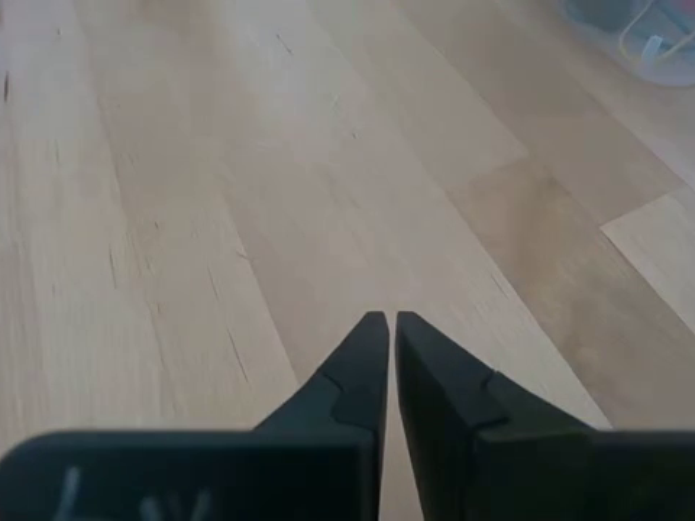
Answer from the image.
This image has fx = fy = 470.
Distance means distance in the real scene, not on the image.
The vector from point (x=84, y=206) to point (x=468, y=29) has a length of 236 millimetres.
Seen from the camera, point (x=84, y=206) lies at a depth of 240 millimetres.
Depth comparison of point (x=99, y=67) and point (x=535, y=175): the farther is point (x=99, y=67).
